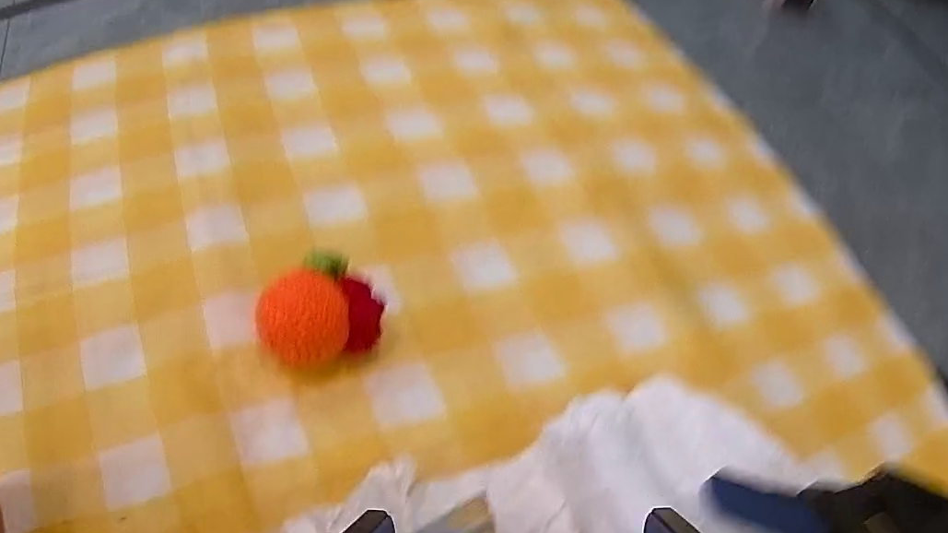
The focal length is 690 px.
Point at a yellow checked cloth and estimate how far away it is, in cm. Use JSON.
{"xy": [52, 254], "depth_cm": 27.5}
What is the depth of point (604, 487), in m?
0.258
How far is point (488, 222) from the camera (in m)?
0.347
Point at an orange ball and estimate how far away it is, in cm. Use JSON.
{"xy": [303, 308], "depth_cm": 26.3}
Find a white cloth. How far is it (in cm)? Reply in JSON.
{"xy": [569, 503], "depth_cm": 27.2}
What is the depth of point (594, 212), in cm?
36.7
